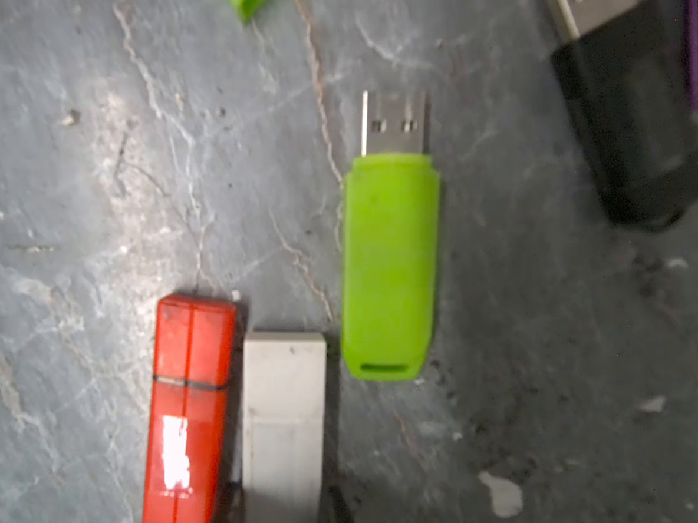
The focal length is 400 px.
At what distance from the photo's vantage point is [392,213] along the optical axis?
0.08 metres

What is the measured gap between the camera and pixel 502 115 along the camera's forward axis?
3.59 inches

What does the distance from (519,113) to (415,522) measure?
9.2 cm

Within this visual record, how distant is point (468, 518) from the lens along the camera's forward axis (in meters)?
0.10

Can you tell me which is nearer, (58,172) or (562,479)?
(58,172)

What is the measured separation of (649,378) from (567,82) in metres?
0.07

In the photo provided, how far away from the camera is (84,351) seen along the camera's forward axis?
86 millimetres

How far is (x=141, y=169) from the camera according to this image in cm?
8.3

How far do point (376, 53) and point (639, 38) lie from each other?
0.05 m

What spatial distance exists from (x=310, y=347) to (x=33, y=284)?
0.07 metres

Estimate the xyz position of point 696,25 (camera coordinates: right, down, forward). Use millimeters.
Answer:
(65, -42, 90)

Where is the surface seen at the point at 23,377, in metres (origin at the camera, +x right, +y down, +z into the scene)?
(-0.080, 0.027, 0.085)

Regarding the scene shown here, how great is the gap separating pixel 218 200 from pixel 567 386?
0.09m

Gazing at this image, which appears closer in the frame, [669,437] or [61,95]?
[61,95]

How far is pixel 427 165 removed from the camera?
0.270 ft

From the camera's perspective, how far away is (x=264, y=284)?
3.53 inches

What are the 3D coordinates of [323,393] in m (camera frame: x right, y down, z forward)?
(-0.006, 0.027, 0.085)

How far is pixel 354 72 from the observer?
0.09m

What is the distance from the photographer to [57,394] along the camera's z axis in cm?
8.7

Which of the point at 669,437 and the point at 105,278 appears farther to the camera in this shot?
the point at 669,437

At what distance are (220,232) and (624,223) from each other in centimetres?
8.5
